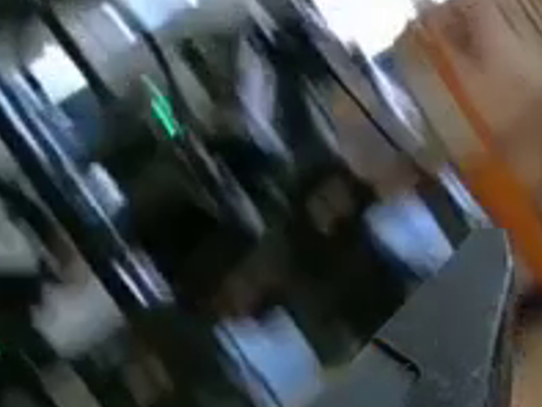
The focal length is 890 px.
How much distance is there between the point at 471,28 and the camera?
1.969ft

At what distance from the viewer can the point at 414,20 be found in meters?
0.595

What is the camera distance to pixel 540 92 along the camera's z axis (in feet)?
1.999

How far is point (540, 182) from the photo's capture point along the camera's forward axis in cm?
61.4

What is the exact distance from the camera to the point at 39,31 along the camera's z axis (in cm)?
356.2

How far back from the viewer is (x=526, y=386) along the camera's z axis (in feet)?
2.027
